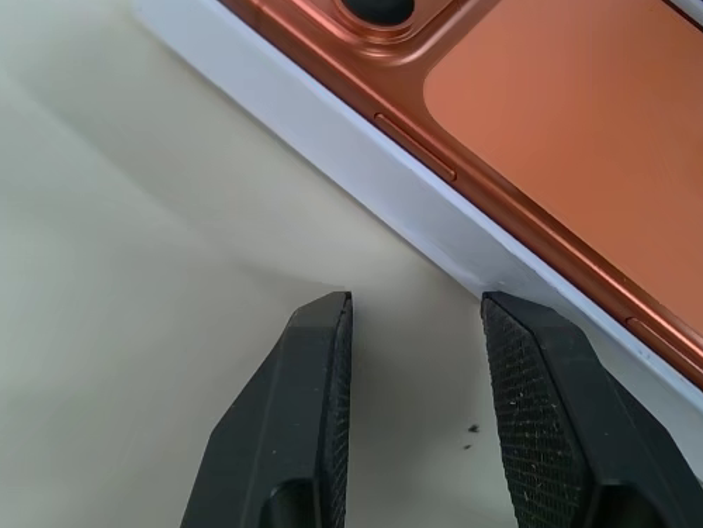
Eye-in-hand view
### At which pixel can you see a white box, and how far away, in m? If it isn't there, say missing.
(339, 145), 0.097 m

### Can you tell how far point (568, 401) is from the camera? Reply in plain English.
Along the camera's viewing axis, point (568, 401) is 0.068 m out.

